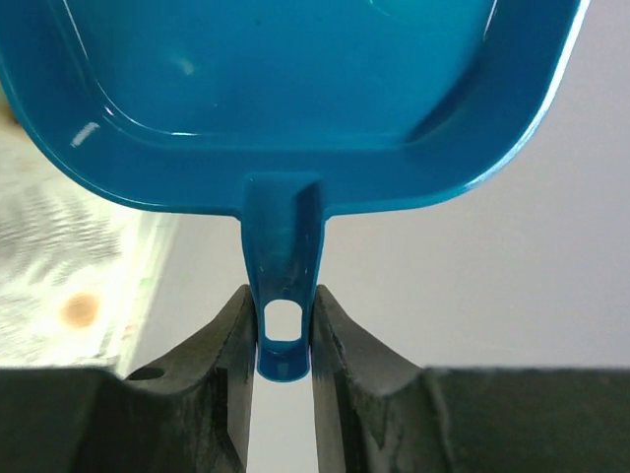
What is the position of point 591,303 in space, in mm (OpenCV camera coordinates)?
(163, 39, 262)

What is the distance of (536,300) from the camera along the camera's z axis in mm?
276

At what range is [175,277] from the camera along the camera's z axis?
52.1cm

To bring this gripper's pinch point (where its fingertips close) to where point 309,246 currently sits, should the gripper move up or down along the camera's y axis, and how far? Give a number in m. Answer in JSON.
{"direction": "up", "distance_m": 0.017}

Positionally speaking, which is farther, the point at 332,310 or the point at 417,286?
the point at 417,286

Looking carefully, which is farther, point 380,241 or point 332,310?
point 380,241

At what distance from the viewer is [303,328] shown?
0.13 m

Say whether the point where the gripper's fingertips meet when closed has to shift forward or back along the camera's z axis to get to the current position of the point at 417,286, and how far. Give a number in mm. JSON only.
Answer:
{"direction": "forward", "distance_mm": 173}

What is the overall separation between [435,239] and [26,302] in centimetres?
39.3

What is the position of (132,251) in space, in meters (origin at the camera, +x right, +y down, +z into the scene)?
(-0.213, 0.018, 0.481)

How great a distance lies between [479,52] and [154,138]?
85mm

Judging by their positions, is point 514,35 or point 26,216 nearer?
point 514,35

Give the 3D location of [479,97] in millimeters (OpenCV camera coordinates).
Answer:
(40, -34, 107)

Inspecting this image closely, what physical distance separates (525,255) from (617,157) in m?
0.08

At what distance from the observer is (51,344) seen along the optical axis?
16.86 inches

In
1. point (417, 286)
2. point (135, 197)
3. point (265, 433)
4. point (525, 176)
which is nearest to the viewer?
point (135, 197)

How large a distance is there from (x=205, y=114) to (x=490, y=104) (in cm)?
7.1

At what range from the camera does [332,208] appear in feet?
0.33

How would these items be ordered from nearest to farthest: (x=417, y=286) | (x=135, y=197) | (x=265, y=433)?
(x=135, y=197), (x=417, y=286), (x=265, y=433)

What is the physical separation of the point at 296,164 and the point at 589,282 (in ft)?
0.76

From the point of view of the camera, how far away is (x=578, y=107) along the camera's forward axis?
28.3 cm

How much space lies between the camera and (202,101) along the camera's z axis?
0.11 meters

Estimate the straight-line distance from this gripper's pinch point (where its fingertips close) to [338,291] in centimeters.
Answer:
21.8

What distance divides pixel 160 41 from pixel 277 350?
0.10 metres

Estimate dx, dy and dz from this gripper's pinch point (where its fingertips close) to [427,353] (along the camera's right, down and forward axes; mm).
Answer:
(91, 63, 160)

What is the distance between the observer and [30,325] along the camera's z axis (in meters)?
0.41

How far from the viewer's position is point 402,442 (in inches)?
1.86
